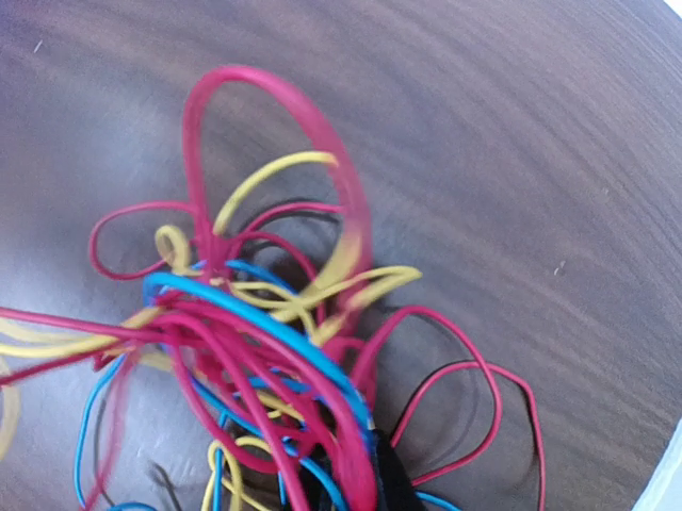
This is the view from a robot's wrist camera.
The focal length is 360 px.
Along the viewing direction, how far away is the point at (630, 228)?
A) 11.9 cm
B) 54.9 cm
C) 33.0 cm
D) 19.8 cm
A) 11.9 cm
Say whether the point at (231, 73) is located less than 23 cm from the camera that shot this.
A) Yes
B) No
A) Yes
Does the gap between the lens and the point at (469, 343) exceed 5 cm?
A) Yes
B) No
A) Yes
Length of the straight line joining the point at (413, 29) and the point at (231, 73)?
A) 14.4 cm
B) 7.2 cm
B) 7.2 cm
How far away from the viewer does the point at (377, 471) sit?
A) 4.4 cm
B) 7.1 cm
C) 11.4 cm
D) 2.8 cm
B) 7.1 cm
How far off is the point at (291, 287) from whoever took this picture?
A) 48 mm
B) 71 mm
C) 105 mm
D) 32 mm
C) 105 mm
